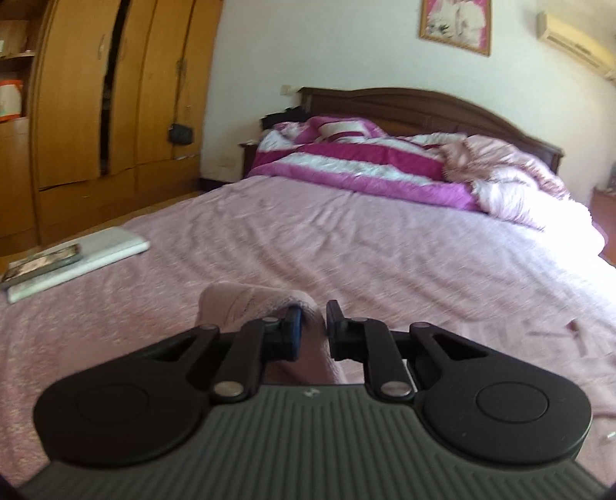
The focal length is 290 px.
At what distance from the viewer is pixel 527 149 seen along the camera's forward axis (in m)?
1.645

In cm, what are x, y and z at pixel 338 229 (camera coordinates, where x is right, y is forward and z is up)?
(6.4, 69.4, 1.6)

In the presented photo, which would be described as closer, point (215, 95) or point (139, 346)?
point (139, 346)

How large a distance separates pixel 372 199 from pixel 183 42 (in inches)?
76.62

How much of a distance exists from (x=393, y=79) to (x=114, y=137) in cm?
195.8

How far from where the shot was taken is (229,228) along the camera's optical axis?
1.944 ft

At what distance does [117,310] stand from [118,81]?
1739 millimetres

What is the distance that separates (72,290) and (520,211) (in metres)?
1.466

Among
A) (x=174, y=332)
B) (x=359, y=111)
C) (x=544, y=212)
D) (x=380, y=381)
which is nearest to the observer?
(x=380, y=381)

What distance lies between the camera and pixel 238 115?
7.322ft

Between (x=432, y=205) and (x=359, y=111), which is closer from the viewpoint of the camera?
(x=432, y=205)

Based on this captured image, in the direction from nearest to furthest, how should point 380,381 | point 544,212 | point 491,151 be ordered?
point 380,381 < point 544,212 < point 491,151

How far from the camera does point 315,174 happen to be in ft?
4.065

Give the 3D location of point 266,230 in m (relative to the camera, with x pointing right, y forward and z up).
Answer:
(-0.097, 0.602, 0.011)

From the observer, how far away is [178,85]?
1.843 metres

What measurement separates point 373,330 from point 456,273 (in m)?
0.484

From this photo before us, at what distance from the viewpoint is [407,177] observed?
4.448 ft

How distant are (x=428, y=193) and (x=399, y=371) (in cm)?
113.6

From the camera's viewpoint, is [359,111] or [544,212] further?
[359,111]

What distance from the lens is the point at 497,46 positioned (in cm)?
147.7

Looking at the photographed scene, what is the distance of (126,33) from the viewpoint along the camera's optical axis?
3.610 ft

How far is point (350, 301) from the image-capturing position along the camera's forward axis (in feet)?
1.230

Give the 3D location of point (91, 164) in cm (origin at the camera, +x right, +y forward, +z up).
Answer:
(-125.1, 122.4, 40.3)
